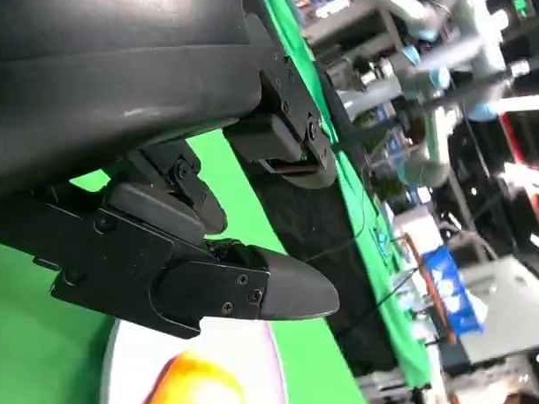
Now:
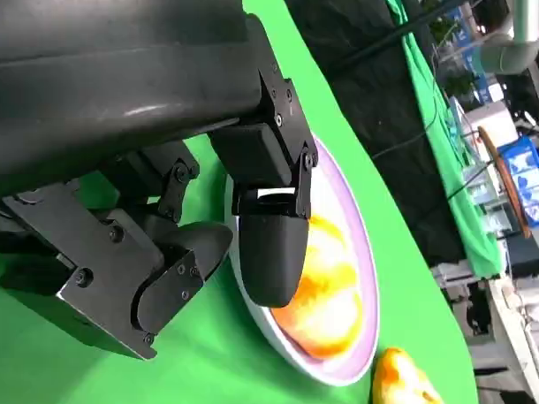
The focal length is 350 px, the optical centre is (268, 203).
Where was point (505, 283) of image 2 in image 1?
[438, 392]
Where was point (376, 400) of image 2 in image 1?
out of view
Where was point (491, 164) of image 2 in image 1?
[417, 271]
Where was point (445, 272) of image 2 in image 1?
[379, 381]
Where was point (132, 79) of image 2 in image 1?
on the gripper
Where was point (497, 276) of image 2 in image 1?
[429, 385]
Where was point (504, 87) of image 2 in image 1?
[431, 190]
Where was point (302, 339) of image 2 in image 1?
out of view
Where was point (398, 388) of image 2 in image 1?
out of view
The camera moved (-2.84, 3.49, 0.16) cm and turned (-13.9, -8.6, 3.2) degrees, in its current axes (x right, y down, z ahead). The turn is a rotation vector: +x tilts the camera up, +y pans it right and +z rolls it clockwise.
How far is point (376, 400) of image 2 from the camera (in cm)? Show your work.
In image 1: out of view, so can't triangulate
Depth by eye ≈ 27.9 cm
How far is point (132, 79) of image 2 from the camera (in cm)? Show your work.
In image 1: it moves with the camera, so can't triangulate
Depth by eye ≈ 6.0 cm
